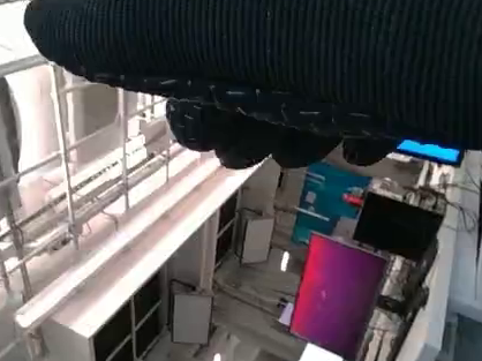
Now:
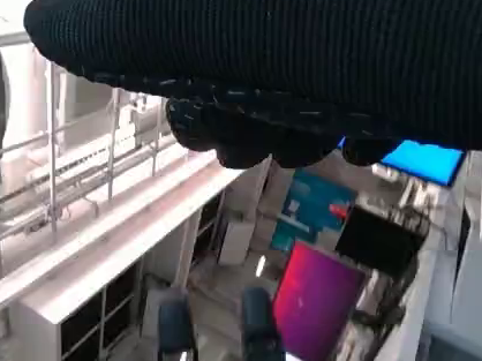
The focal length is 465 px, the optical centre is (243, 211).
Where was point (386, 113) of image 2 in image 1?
on the gripper
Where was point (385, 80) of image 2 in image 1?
on the gripper
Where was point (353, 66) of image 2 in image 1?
on the gripper
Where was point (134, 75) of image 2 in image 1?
on the gripper
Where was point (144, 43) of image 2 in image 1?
on the gripper
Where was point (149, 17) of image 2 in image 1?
on the gripper
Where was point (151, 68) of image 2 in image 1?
on the gripper
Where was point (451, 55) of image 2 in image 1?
on the gripper
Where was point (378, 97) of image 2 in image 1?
on the gripper
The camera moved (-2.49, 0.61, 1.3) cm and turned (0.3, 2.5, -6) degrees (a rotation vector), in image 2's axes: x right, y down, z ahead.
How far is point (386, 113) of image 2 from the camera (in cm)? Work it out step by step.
Match in image 1: it moves with the camera, so can't triangulate
Depth by eye: about 6.3 cm
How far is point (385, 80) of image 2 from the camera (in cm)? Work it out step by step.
Match in image 1: it moves with the camera, so can't triangulate
Depth by eye: about 6.1 cm
